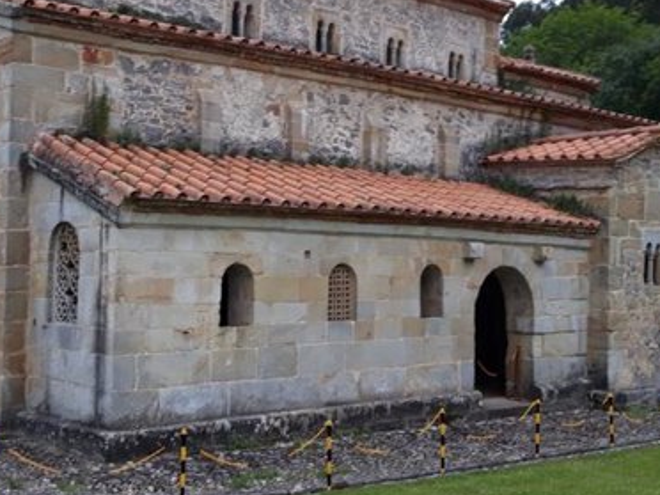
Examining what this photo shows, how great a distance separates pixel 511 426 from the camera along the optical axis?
53.2 feet

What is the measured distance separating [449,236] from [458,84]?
4401 mm

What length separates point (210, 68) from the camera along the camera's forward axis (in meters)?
16.0

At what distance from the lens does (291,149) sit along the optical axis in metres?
17.3

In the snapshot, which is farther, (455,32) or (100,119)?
(455,32)

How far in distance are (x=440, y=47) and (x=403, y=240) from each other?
8.42m

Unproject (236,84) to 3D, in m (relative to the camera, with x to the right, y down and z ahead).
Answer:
(-1.54, -2.71, 16.39)

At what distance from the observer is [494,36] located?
2448 centimetres

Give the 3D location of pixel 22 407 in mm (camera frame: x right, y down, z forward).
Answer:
(-4386, 2274, 14149)

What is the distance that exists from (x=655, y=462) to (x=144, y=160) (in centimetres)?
813

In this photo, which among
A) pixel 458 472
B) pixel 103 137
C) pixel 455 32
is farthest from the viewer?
pixel 455 32

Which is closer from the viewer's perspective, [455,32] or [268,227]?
[268,227]

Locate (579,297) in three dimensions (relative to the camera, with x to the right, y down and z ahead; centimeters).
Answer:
(463, 91, 1897)

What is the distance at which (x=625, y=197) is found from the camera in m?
19.3

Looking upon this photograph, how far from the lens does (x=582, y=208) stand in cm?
1941

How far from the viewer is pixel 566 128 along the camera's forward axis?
894 inches

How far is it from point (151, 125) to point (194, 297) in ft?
11.2

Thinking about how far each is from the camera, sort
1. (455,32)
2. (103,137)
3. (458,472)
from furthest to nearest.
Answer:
(455,32)
(103,137)
(458,472)

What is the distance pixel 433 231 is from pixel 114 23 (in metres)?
6.08

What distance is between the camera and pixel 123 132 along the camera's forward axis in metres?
15.1

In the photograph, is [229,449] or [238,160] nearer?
[229,449]

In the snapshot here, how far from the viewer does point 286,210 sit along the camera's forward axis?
14.2m

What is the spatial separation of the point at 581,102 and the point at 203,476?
62.1 ft
